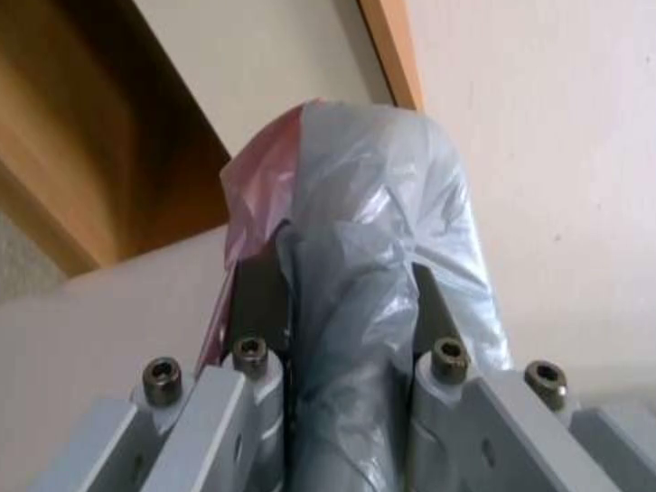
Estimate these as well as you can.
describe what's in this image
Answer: A wrist-cam view of a gripper with crinkly grey and reddish plastic between its fingers, over pale surfaces with wood-toned edges and an open wooden compartment at upper left.
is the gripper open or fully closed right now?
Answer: It's partly open, with the fingers apart and crinkly plastic between them.
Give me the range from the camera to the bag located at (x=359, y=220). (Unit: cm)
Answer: about 11.5 centimetres
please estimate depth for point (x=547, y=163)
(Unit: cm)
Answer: about 81.3 centimetres
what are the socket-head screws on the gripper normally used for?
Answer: fastening parts together
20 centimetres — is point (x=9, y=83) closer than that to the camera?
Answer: no
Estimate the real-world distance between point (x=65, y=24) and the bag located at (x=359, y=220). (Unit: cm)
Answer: about 55.9 centimetres
